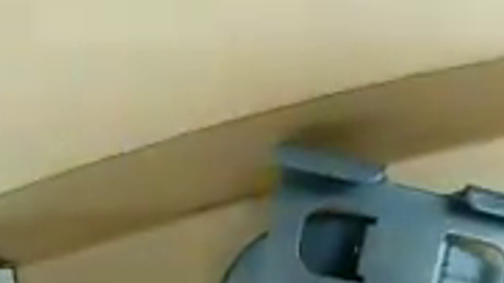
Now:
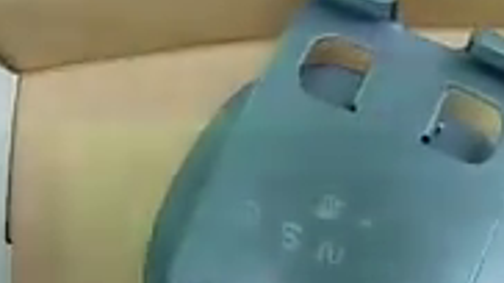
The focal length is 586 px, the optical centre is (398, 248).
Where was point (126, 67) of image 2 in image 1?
[119, 245]
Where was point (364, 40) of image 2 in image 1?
[356, 204]
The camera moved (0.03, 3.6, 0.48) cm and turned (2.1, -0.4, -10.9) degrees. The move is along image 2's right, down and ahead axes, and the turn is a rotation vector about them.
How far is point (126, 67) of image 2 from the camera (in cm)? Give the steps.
In image 1: (119, 245)
Lens distortion: too large to triangulate
Depth by eye ≈ 12.9 cm
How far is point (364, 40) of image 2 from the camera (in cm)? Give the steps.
In image 1: (356, 204)
Lens distortion: too large to triangulate
Depth by eye ≈ 11.4 cm
